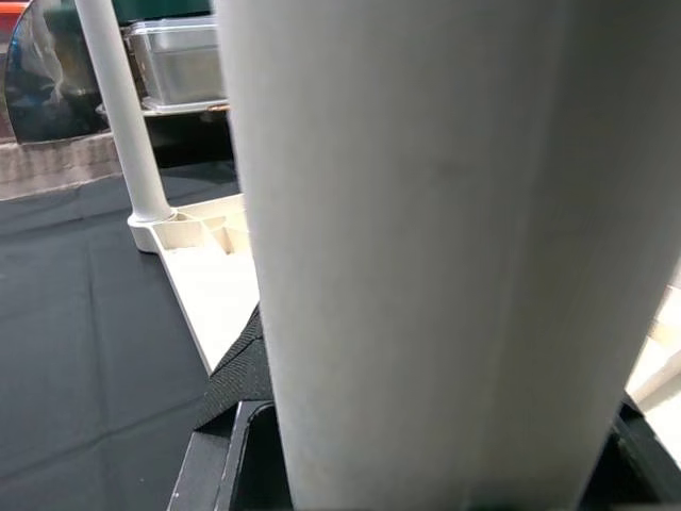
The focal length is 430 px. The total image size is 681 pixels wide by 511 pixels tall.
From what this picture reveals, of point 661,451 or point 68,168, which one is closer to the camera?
point 661,451

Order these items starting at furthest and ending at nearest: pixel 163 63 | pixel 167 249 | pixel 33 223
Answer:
1. pixel 163 63
2. pixel 33 223
3. pixel 167 249

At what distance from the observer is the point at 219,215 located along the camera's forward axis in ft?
1.644

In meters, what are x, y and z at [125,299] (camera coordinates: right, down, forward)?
(-0.213, 0.047, 0.428)

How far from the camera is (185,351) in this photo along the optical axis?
14.11 inches

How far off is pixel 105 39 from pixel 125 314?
267mm

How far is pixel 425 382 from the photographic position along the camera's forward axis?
0.049 metres

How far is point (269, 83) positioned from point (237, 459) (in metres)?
0.049

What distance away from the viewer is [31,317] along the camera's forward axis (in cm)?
40.3

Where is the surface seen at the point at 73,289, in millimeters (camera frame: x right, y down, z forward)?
(-274, 38, 445)

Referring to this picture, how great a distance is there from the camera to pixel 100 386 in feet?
1.071

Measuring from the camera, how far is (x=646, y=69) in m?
0.035

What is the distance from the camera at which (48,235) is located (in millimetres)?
557

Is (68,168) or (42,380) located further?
(68,168)

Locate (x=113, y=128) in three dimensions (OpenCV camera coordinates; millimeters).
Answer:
(-239, -131, 454)

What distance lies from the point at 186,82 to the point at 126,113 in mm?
354

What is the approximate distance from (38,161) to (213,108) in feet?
1.518

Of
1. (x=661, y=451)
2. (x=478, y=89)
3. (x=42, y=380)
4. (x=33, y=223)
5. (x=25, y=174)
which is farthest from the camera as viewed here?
(x=25, y=174)

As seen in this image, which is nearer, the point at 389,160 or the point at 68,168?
the point at 389,160

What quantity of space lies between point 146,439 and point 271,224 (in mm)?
296

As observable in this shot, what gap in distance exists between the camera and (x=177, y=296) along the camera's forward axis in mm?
401

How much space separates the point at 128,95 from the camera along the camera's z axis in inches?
17.49

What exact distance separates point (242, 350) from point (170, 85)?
0.804m
